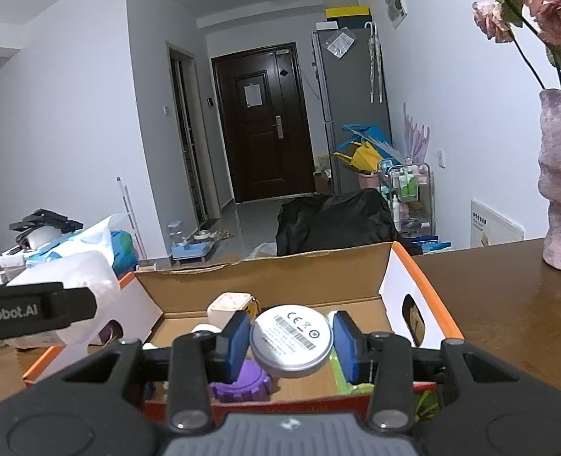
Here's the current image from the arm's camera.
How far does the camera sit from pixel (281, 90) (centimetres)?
434.7 centimetres
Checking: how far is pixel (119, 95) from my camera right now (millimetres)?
2396 millimetres
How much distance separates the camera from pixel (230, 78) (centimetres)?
435.9 centimetres
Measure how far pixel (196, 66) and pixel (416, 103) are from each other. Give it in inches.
115.6 inches
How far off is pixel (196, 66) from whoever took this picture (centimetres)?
378.7 centimetres
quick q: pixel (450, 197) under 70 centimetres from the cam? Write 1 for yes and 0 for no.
0
